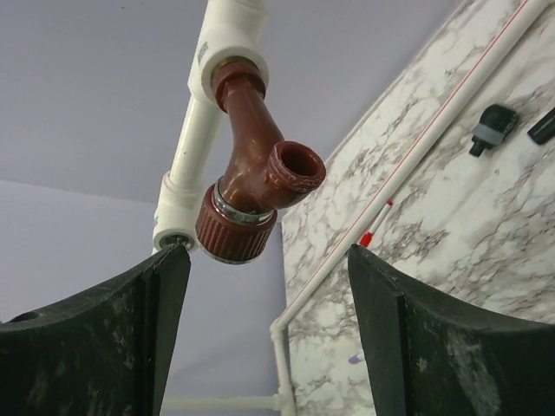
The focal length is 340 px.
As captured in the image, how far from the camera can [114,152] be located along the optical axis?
0.785 metres

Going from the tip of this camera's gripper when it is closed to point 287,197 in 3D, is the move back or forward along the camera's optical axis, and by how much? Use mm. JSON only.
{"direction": "back", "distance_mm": 37}

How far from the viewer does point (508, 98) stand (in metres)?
0.435

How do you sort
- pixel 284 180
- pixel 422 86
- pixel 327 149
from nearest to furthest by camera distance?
1. pixel 284 180
2. pixel 422 86
3. pixel 327 149

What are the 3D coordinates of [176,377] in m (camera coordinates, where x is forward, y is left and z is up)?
(0.786, 0.242, -0.389)

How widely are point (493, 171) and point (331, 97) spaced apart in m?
0.370

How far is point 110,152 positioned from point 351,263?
78.1 cm

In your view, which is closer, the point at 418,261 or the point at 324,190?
the point at 418,261

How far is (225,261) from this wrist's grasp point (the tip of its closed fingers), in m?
0.026

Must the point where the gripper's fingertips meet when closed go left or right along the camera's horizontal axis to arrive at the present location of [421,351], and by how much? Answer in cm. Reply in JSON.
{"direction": "right", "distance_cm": 3.6}

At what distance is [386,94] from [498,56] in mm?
242

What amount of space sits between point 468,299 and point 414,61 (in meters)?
0.431

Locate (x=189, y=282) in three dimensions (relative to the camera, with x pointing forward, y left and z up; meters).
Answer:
(0.913, 0.244, -0.195)

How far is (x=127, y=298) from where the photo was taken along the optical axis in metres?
0.092

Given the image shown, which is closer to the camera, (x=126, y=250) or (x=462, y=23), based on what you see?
(x=462, y=23)

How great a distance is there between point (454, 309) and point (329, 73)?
65.0 cm

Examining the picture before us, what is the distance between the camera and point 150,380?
0.106 m

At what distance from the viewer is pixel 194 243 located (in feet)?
0.893

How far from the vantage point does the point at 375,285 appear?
0.107 m

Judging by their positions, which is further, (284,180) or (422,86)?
(422,86)

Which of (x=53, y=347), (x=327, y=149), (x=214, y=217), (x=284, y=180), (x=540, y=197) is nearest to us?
(x=53, y=347)

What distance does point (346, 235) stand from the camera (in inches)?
27.22

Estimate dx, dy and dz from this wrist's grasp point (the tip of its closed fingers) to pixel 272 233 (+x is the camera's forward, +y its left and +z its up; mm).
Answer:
(953, 18, -55)

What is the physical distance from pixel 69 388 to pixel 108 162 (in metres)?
0.846

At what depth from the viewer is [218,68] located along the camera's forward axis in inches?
6.73

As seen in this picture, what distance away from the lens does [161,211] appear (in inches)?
10.51

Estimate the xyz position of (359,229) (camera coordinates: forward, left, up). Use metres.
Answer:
(0.663, -0.154, -0.037)
